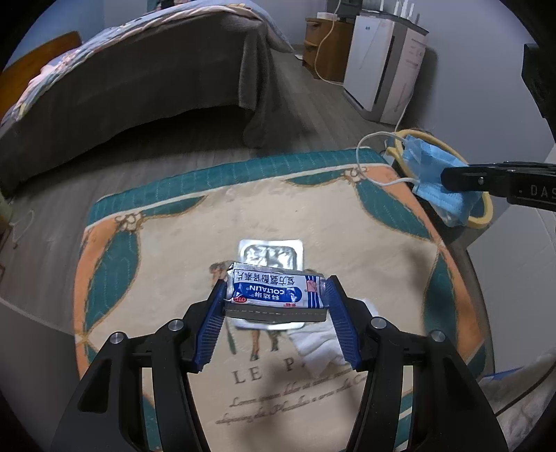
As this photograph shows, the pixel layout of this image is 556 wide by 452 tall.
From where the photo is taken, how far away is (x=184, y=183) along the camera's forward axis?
0.893 ft

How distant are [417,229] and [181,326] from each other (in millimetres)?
296

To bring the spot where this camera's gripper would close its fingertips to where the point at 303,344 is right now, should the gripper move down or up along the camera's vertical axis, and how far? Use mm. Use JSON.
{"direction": "down", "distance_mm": 74}

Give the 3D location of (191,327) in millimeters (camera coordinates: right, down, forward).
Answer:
(-34, 38, 72)

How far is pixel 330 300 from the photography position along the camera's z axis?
4.14 inches

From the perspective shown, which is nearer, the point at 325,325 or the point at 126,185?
the point at 325,325

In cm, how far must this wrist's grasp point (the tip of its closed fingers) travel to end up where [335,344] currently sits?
10.6

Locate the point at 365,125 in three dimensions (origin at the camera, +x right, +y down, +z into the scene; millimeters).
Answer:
(418, -505, 889)

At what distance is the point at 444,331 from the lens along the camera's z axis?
0.174 m

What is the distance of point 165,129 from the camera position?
77.9cm

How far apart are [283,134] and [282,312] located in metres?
0.787

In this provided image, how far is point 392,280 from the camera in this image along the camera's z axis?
0.218m

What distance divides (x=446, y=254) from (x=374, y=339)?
0.260 metres

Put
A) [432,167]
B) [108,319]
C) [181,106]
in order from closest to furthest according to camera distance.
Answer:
[432,167] < [108,319] < [181,106]

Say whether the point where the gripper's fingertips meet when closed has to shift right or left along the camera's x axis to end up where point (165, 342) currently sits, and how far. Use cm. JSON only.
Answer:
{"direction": "left", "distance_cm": 3.9}

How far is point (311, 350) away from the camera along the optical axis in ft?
0.586

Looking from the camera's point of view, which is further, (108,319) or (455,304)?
(455,304)

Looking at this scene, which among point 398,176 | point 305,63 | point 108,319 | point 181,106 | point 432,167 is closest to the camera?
point 432,167

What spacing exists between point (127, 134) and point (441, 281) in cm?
121.7

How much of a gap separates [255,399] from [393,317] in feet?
0.539

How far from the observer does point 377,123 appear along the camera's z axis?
0.918 metres

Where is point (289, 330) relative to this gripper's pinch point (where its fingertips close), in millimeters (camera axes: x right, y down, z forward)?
(11, 61, 58)

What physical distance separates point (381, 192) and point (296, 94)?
1.035 m

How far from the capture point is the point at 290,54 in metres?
1.839

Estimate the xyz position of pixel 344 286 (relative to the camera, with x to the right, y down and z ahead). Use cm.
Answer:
(7.1, 6.1, 21.7)

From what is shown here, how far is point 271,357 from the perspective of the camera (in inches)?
6.91

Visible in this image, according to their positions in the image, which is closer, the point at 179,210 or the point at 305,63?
the point at 179,210
